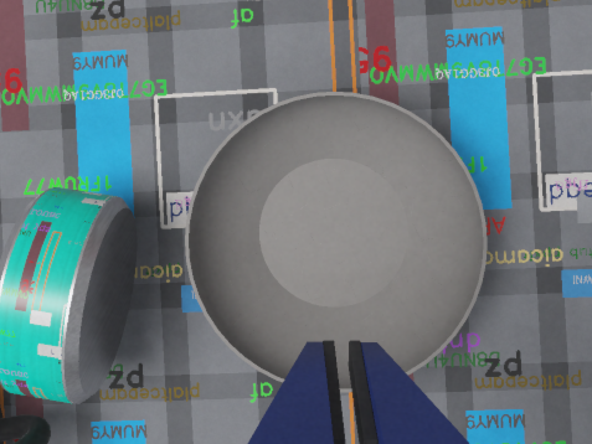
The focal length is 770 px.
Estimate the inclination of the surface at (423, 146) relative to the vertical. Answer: roughly 33°
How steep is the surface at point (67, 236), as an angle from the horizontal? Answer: roughly 41°
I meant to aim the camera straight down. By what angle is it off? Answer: roughly 6°
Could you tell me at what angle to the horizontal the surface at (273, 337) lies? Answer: roughly 51°
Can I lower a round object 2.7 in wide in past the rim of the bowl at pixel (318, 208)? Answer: yep
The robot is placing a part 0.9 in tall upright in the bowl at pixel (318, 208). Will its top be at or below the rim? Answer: yep
